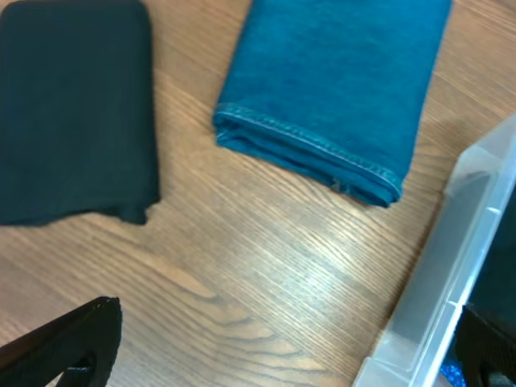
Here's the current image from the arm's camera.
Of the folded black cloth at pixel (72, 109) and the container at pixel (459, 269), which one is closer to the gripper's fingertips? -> the container
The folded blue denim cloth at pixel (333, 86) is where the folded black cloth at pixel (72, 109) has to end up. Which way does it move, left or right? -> right
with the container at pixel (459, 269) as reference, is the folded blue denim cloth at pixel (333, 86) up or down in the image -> up
